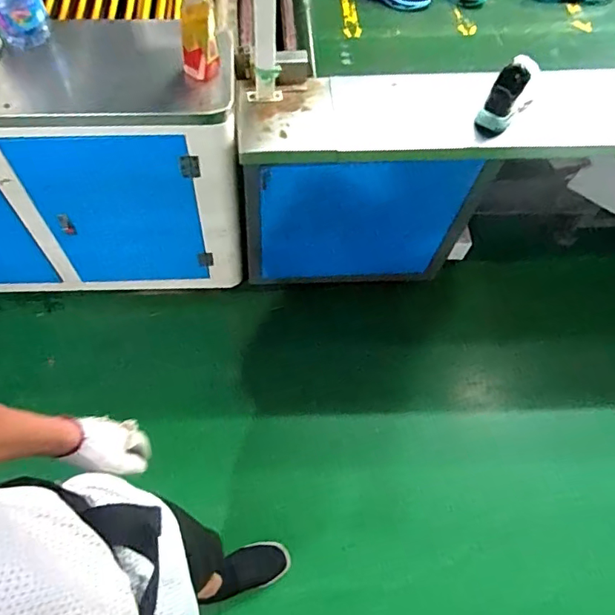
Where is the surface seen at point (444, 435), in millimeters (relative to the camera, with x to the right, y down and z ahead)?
(376, 359, 1475)

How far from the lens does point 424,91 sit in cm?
117.7

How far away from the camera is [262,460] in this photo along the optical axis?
1429mm

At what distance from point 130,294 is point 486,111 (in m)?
1.148

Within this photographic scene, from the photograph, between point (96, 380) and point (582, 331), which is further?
point (582, 331)

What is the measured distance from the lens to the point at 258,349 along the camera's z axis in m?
1.597

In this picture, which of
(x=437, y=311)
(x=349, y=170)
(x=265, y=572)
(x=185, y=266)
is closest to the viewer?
(x=349, y=170)

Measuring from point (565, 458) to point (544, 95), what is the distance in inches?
39.28

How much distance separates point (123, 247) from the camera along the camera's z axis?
4.486ft

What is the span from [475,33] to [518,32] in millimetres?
103

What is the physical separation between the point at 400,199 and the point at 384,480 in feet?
2.445

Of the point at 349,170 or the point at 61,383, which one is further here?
the point at 61,383

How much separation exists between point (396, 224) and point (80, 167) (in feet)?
2.585

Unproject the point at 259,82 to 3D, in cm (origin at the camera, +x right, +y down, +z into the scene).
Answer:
(-11.2, -49.7, 110.9)

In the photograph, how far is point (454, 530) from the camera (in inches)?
53.05

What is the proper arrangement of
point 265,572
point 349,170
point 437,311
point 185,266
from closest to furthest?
1. point 349,170
2. point 265,572
3. point 185,266
4. point 437,311

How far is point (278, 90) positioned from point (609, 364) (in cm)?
131.7

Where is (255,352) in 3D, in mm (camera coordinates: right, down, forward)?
(-172, 142, 1593)

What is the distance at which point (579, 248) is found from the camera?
5.975 ft

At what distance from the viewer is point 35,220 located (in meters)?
1.266

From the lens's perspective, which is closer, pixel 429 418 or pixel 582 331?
pixel 429 418

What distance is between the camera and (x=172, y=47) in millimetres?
1082

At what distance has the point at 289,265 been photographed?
150.4 centimetres
